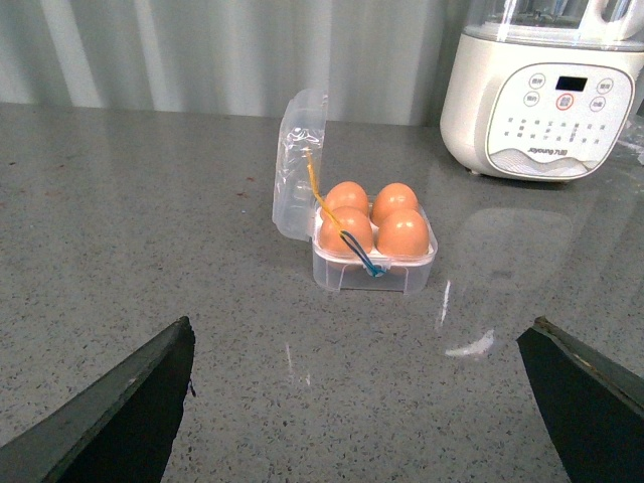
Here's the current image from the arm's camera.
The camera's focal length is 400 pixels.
Gripper pointing at the box at (296, 210) with under 30 mm of offset from its axis? Answer in JSON. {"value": false}
How far are the gripper fingertips from the uppermost egg at (396, 195)? Use mm. Answer in JSON. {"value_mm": 264}
i need the depth for the box at (296, 210)
Use mm. Answer in JSON. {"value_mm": 301}
